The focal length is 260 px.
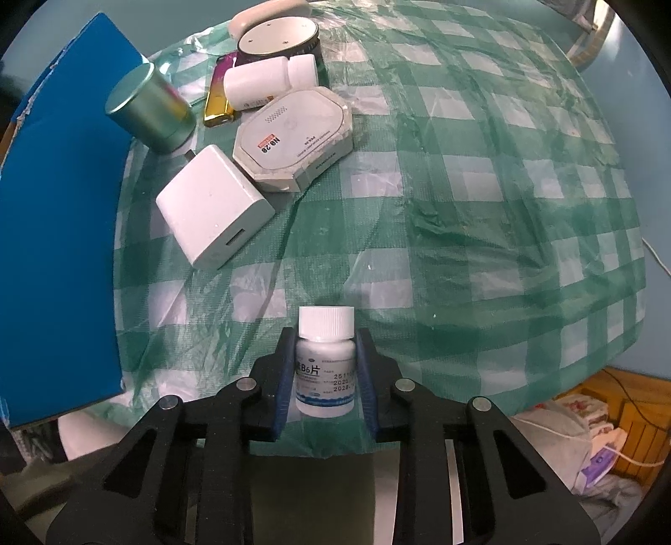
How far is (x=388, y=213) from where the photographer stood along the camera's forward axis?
0.432ft

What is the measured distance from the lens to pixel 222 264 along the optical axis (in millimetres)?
134

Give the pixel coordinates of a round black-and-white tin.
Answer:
(278, 40)

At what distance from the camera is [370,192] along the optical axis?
0.439ft

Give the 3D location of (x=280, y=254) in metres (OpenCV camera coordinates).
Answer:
(-0.023, -0.009, 0.135)

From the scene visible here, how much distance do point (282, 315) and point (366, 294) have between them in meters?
0.04

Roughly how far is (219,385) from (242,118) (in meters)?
0.17

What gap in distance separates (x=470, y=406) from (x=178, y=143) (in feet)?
0.72

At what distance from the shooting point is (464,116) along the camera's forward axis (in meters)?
0.13

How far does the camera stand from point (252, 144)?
0.400ft

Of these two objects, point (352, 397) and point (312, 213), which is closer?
point (352, 397)

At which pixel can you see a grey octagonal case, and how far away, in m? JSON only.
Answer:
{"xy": [293, 134], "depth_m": 0.120}

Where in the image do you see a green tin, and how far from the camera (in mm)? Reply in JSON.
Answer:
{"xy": [146, 109], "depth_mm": 106}

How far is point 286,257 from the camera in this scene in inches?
5.28

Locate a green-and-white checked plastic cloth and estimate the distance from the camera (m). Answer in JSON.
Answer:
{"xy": [482, 209], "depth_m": 0.127}

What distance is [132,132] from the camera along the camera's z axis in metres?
0.12

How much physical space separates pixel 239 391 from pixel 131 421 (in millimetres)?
158

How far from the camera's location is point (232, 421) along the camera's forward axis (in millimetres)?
61

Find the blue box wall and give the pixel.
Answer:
[58,234]

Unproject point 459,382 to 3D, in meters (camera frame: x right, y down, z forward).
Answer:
(0.073, 0.060, 0.117)

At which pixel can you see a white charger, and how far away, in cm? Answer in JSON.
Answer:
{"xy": [214, 209], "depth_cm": 11.3}

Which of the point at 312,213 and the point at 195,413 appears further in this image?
the point at 312,213

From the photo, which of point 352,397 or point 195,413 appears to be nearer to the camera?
point 195,413
